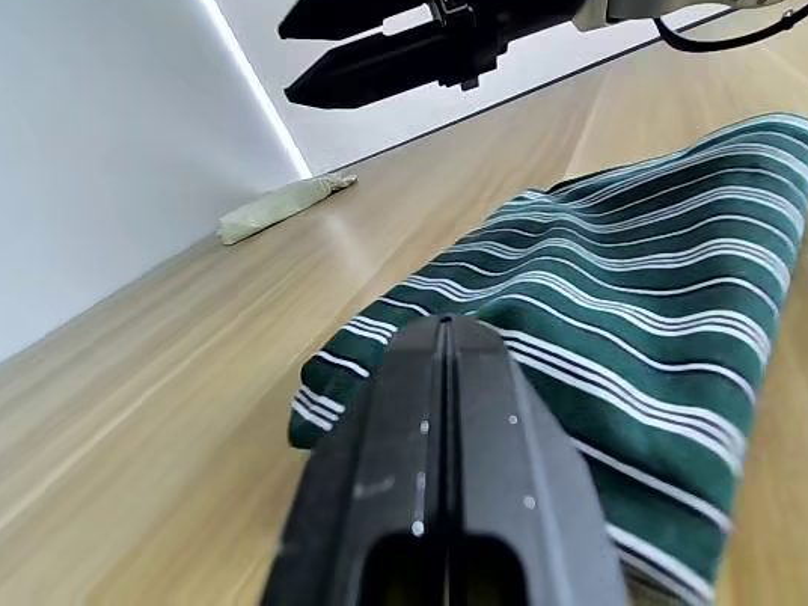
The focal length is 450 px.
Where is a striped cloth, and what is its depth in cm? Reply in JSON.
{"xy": [630, 282], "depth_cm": 14.9}
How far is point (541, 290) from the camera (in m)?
0.146
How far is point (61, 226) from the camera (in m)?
0.615
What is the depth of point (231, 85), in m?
0.861
